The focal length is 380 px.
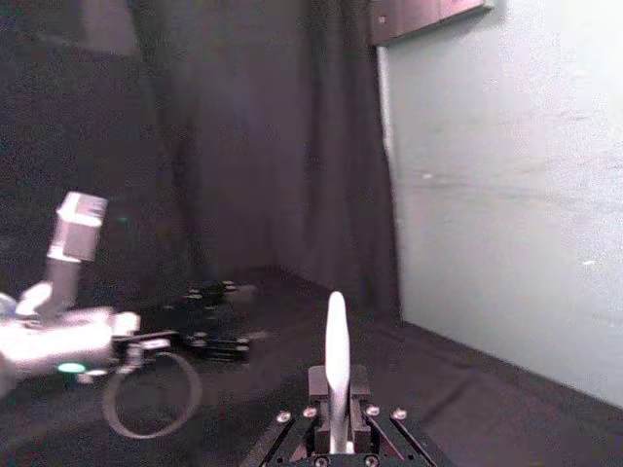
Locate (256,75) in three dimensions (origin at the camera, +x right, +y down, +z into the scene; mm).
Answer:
(-116, -340, 816)

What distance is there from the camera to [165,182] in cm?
79.1

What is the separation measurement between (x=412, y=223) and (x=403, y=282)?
0.540ft

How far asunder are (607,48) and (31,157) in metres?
0.94

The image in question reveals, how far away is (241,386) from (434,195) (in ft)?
1.93

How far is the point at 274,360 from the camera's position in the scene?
529 millimetres

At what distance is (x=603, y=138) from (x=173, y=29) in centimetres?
76.8

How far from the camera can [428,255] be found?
35.42 inches

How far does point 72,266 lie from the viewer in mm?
317

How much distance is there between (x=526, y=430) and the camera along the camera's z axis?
0.36 metres

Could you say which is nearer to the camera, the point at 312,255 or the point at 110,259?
the point at 110,259

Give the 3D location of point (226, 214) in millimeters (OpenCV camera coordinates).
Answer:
(-192, -45, 870)

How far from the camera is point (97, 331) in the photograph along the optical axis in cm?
36.4

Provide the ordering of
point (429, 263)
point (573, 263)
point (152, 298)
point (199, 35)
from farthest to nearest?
point (429, 263), point (152, 298), point (199, 35), point (573, 263)

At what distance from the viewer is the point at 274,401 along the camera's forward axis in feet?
1.46

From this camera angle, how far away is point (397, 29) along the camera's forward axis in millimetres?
782

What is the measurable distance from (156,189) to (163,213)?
5.3 centimetres

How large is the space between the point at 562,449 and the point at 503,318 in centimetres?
47.6

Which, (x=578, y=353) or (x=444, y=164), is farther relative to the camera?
(x=444, y=164)

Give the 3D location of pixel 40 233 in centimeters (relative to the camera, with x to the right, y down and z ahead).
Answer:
(-50.2, -0.3, 70.5)

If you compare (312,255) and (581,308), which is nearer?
(581,308)

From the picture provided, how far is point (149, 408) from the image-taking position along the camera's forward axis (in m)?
0.46

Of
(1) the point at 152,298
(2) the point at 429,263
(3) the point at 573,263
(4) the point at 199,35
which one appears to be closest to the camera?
(3) the point at 573,263
